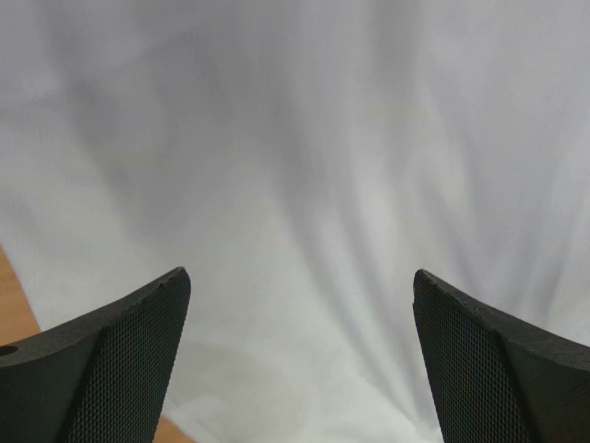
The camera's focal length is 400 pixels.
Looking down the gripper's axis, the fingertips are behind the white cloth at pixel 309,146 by 0.07 metres.
